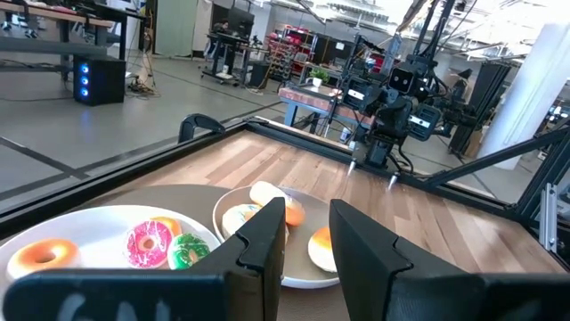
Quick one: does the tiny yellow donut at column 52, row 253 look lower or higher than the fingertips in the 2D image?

lower

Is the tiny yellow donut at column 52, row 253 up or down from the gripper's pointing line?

down

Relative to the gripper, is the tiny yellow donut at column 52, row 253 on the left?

yep

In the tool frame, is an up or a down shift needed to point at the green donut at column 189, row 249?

down

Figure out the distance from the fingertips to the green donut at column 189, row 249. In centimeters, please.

20.4 cm

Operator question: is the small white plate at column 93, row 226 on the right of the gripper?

nope

